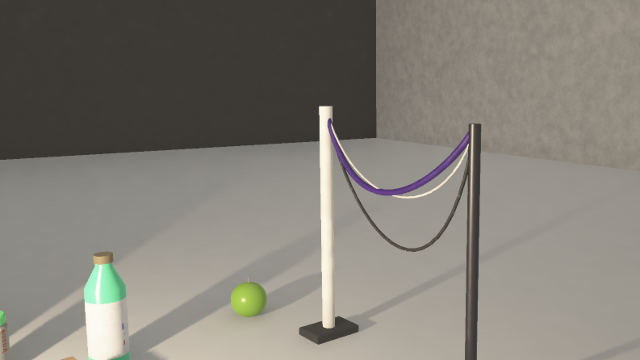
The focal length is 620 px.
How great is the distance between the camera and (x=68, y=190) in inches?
107.96

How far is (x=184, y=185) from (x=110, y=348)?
1.895 meters

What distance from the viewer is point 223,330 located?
1.142 m

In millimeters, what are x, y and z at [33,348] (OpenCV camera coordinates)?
(-491, 289, 1079)

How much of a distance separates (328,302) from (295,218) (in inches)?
39.69

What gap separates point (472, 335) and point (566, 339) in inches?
13.05

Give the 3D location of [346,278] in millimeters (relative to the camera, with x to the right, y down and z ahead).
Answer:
(61, 227, 1433)

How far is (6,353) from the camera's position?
97.2 centimetres

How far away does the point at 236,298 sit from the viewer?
1183mm

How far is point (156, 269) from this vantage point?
5.037 ft

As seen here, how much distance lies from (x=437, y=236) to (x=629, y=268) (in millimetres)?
837

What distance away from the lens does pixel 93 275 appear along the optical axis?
0.989 m

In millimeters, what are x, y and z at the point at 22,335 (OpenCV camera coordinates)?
(-538, 281, 1136)

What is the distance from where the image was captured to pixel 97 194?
2626mm

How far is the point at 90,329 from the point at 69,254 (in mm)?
761

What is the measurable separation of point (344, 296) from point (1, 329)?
25.32 inches

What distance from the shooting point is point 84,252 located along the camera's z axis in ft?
5.597

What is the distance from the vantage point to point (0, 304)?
1.300 metres
